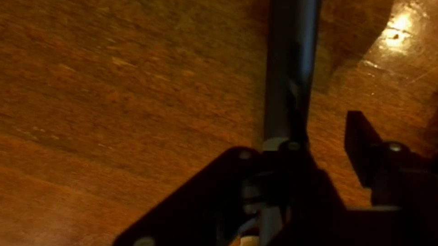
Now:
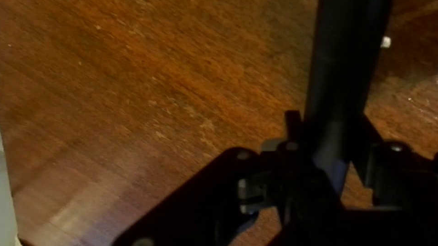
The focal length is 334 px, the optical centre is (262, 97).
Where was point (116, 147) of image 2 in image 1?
[55, 103]
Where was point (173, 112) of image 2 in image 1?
[135, 17]
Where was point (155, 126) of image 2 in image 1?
[110, 49]
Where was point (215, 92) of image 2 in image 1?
out of view
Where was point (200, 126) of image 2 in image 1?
[174, 28]
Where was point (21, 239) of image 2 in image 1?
out of view
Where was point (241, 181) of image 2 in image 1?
on the gripper
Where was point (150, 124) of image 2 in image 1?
[103, 47]
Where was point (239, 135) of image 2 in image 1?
[229, 26]
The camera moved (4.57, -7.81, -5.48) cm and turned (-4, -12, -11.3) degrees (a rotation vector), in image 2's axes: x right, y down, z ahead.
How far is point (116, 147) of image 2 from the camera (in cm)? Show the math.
Match in image 1: (55, 103)
Lens distortion: small
Corrected for the turn = (55, 103) rotated by (4, 12, 11.3) degrees = (145, 50)
Parallax in y = 50 - 147 = -97 px
Pixels from centre = 50 - 97 = -47 px
Depth = (focal length * move down - pixels from centre * move ahead) / parallax = (334 * (-7.81) - (-47) * (-5.48)) / (-97) = (-2608.54 - 257.56) / (-97) = -2866.1 / (-97) = 29.5 cm
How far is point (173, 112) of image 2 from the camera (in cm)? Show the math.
Match in image 1: (135, 17)
Lens distortion: small
Corrected for the turn = (135, 17) rotated by (4, 12, 11.3) degrees = (227, -19)
Parallax in y = -19 - 112 = -131 px
Pixels from centre = -19 - 97 = -116 px
Depth = (focal length * move down - pixels from centre * move ahead) / parallax = (334 * (-7.81) - (-116) * (-5.48)) / (-131) = (-2608.54 - 635.68) / (-131) = -3244.22 / (-131) = 24.8 cm
